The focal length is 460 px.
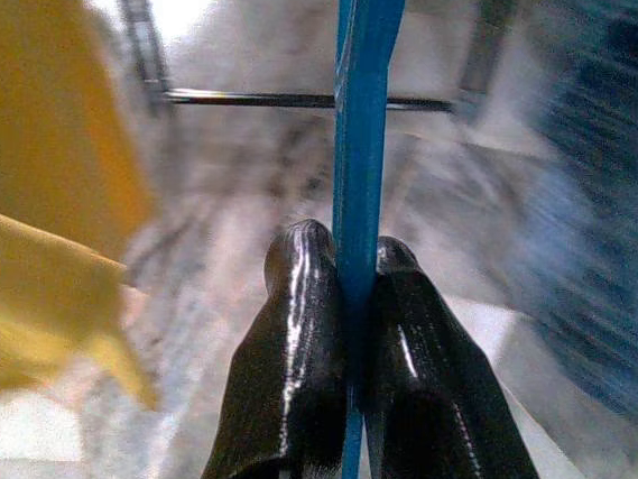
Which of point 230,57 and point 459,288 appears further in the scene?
point 230,57

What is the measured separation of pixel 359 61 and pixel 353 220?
0.078 feet

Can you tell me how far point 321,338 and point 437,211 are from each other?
2.599 feet

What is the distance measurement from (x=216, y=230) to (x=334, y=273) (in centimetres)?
75.2

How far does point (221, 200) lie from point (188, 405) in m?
0.357

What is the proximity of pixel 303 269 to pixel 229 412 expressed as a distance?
0.082 feet

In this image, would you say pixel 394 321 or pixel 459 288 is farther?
pixel 459 288

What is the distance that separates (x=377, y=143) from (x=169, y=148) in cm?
85.6

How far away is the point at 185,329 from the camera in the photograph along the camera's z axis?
0.736 metres

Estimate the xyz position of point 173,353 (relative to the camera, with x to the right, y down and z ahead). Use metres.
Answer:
(-0.237, 0.187, 0.721)

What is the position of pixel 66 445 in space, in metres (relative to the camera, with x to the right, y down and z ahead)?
(-0.389, 0.318, 0.674)

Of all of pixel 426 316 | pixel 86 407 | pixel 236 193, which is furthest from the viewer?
pixel 236 193

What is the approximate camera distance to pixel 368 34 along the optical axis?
0.208ft

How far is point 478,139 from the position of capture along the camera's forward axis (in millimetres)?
871

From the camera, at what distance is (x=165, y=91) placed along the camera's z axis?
83.6cm

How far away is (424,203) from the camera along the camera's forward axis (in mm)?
826

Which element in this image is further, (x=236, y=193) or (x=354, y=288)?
(x=236, y=193)

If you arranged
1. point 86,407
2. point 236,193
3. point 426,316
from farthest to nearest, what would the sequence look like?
point 236,193
point 86,407
point 426,316

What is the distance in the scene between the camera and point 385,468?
0.065 meters

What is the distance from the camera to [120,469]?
663 mm

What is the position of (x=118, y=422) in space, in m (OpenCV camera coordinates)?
(-0.313, 0.285, 0.685)

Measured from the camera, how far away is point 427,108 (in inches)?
33.50

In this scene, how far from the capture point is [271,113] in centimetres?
88.1
